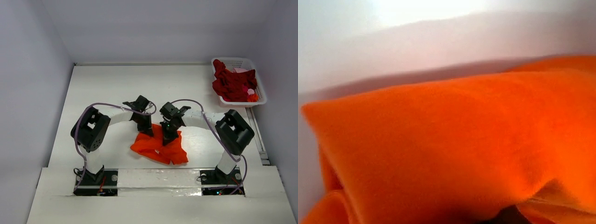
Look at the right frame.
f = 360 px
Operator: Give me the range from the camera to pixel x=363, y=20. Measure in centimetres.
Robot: 9.0 centimetres
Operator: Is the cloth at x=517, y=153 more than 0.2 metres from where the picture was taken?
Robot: No
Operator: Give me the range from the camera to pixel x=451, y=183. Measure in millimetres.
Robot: 96 millimetres
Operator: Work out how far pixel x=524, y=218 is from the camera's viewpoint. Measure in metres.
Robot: 0.096 metres
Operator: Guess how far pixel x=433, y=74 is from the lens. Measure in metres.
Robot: 0.108 metres
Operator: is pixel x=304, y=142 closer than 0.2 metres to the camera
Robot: Yes
